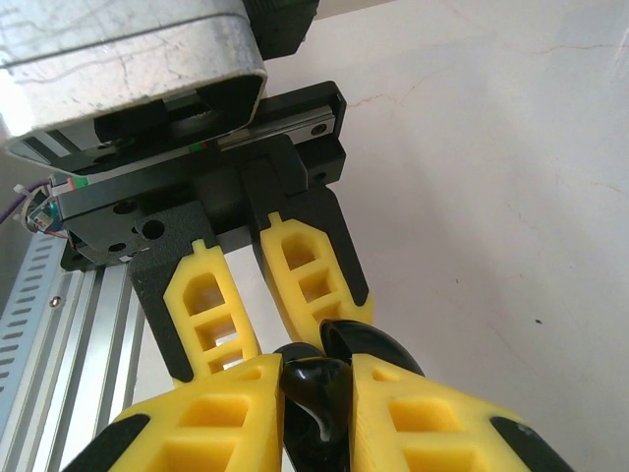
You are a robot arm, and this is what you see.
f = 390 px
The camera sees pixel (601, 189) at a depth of 29.0 cm.
